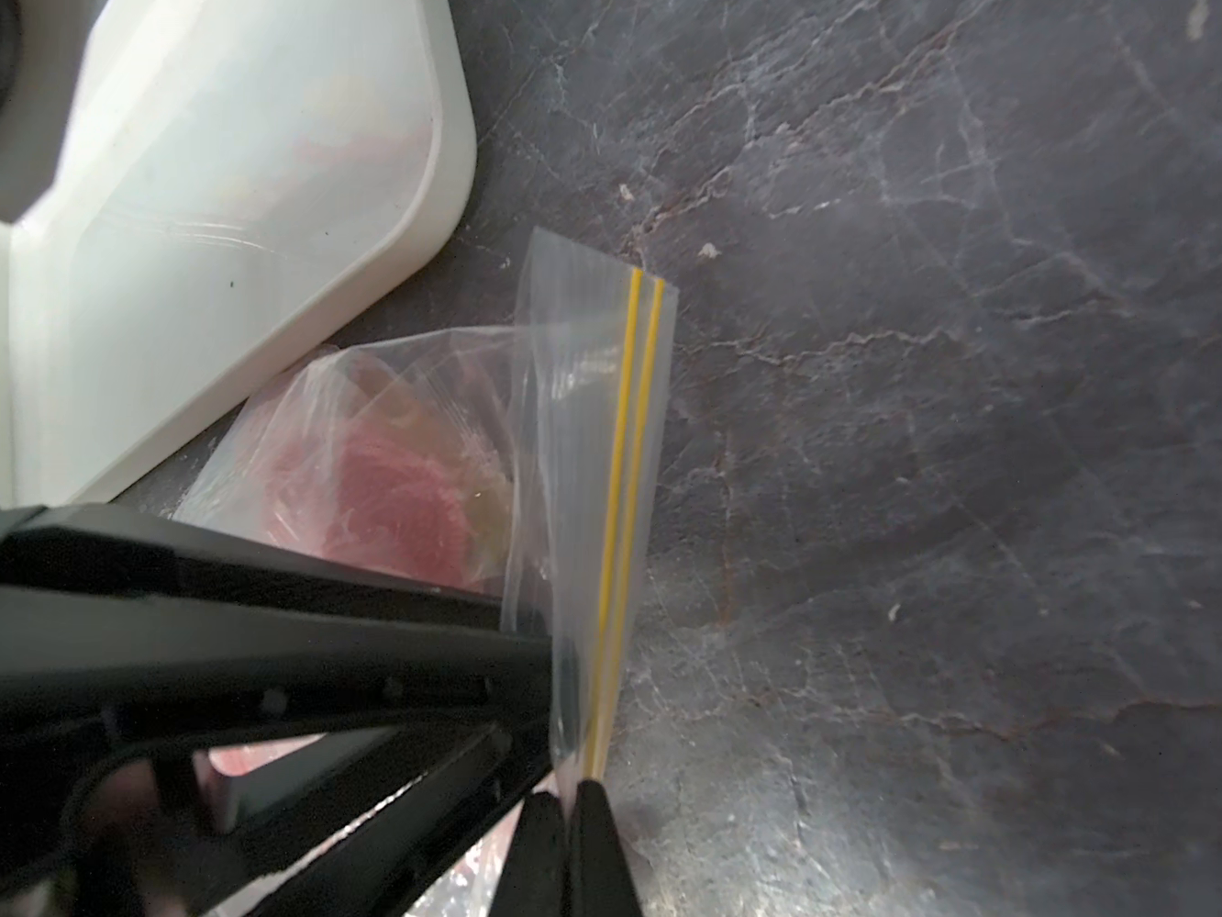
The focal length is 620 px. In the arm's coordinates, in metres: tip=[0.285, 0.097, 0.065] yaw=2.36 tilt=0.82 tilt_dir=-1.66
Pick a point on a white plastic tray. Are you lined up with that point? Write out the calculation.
White plastic tray: pixel (269, 144)
Spot straight below the gripper: (699, 753)
Gap right in the image ~ -0.180 m
Gap up in the image ~ 0.204 m
Image right, in the arm's axes = (cos(yaw), sin(yaw)) = (cos(2.36), sin(2.36)) = (-0.710, 0.704)
Image up, in the arm's axes = (-sin(yaw), cos(yaw)) = (-0.704, -0.710)
Move = gap right * image right + gap up * image up = -0.180 * (-0.710, 0.704) + 0.204 * (-0.704, -0.710) = (-0.016, -0.272) m
Goal = tip + move = (0.285, 0.097) + (-0.016, -0.272) = (0.269, -0.175) m
Length of the move = sqrt((-0.016)**2 + (-0.272)**2) = 0.272 m
Lined up (within 0.02 m)? 0.272 >= 0.02, so no
